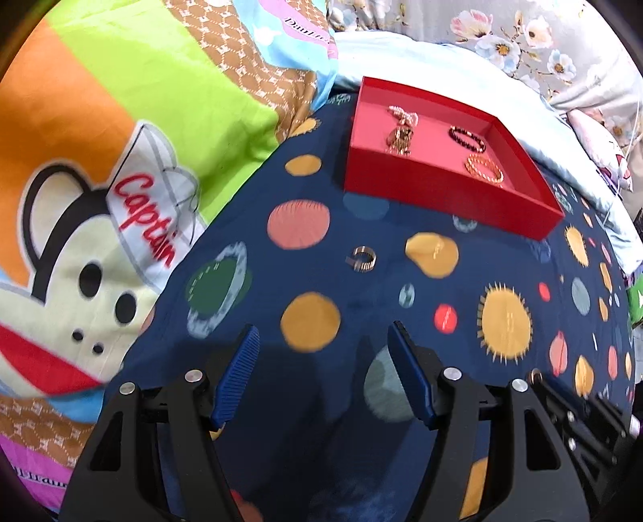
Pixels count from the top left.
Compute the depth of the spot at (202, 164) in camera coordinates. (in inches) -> roughly 6.5 in
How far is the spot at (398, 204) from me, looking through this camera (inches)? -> roughly 8.3 in
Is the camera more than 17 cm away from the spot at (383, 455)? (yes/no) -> no
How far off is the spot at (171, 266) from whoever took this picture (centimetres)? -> roughly 17.3 cm
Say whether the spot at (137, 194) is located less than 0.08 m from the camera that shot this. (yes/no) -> no
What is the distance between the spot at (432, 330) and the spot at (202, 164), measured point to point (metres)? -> roughly 0.206 m
